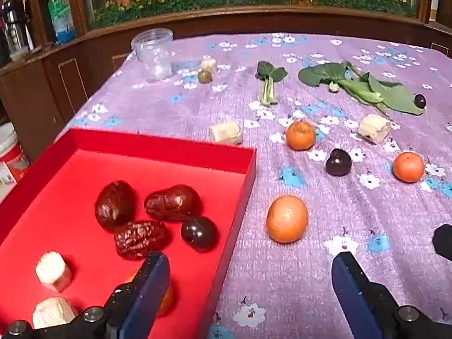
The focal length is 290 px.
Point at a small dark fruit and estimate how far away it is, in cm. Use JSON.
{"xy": [199, 231], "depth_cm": 20.8}
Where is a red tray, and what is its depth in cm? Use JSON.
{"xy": [47, 212], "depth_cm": 23.7}
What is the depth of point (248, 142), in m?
0.327
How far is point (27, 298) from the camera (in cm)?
16.8
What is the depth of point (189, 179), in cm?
27.7
